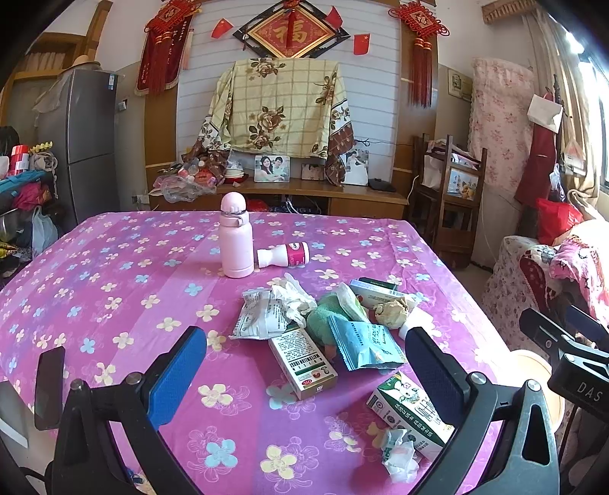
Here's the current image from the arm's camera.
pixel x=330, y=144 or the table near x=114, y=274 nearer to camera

Closer: the table near x=114, y=274

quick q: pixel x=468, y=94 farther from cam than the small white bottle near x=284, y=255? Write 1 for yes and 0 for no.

1

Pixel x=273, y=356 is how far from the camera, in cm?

Maybe 30.2 cm.

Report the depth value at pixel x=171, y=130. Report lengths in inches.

Somewhere near 56.5 in.

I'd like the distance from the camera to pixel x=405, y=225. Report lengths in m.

I'd estimate 0.808 m.

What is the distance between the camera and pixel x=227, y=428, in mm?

Somewhere near 201 mm.

